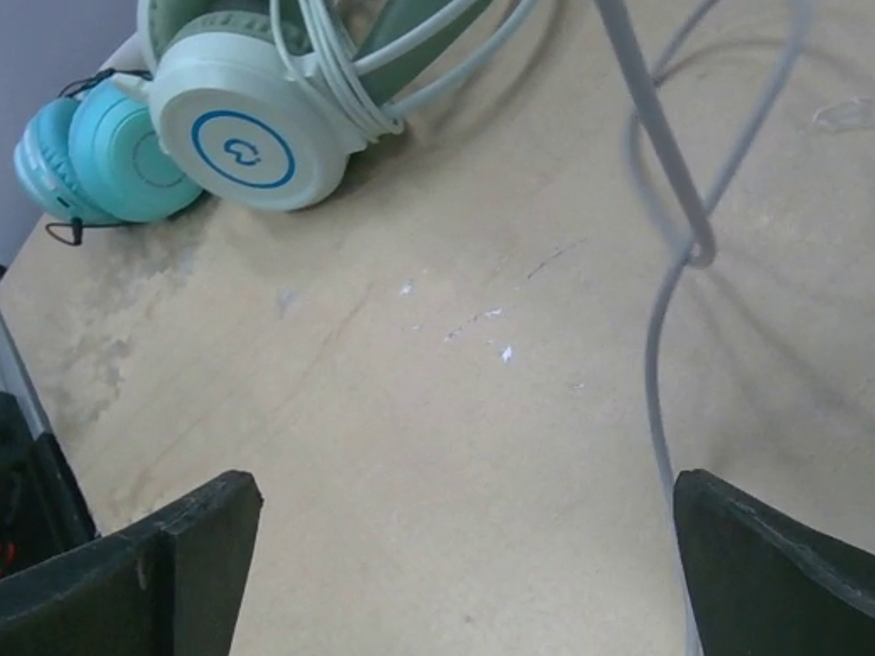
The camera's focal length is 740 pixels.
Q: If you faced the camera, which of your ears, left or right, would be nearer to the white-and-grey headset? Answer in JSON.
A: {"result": "right"}
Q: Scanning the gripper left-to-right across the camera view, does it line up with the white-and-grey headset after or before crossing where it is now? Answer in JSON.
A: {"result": "before"}
